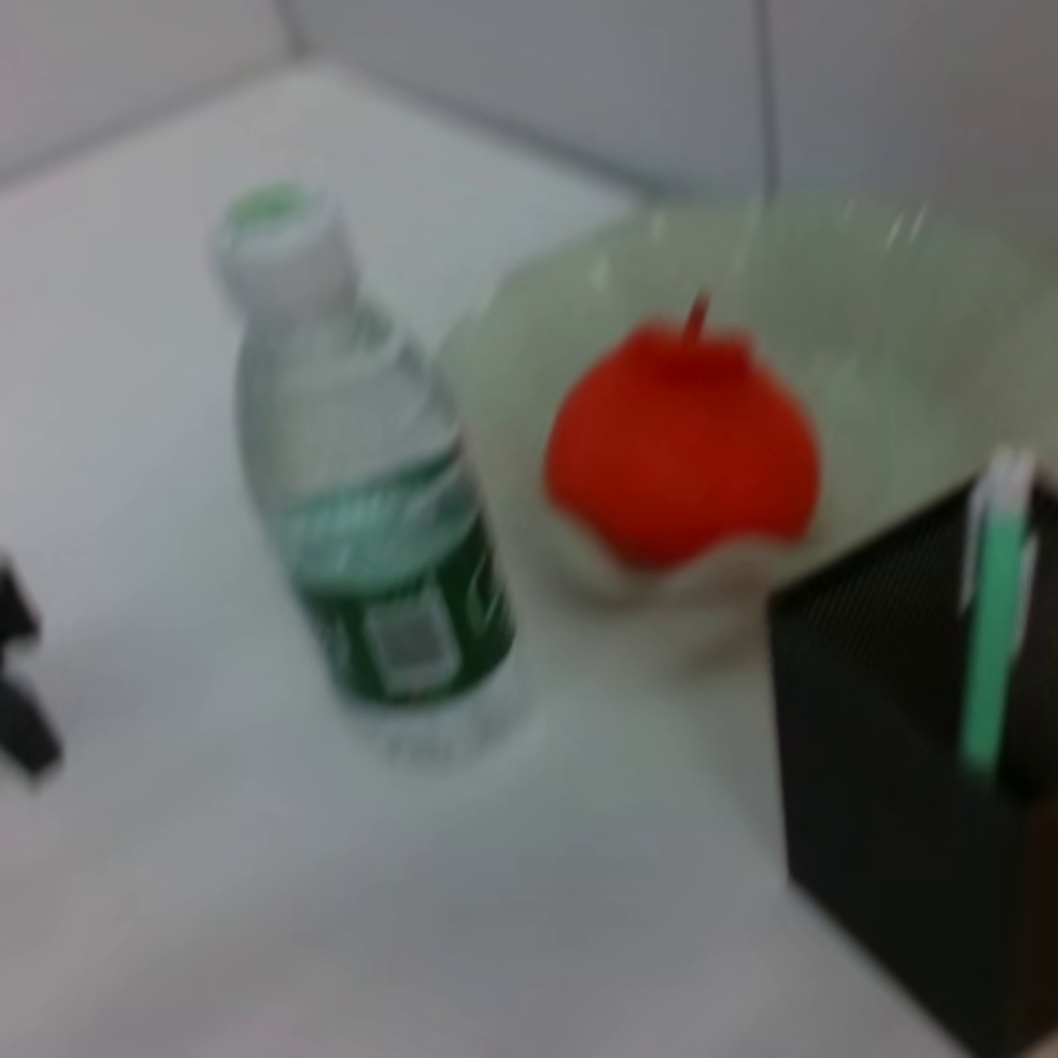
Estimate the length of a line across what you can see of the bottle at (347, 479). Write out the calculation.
True span ≈ 5.5 cm
Endpoints: (256, 507), (459, 445)
Span in pixels = √((459 - 256)² + (507 - 445)²) = 212 px
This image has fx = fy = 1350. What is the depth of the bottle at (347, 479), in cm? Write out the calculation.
Distance = focal length × true span / span in pixels = 1350 × 5.5 / 212 = 35.0 cm
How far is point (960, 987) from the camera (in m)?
0.300
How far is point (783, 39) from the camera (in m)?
0.537
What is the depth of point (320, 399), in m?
0.330
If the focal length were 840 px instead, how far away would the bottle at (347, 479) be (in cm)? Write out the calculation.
Distance = focal length × true span / span in pixels = 840 × 5.5 / 212 = 21.8 cm
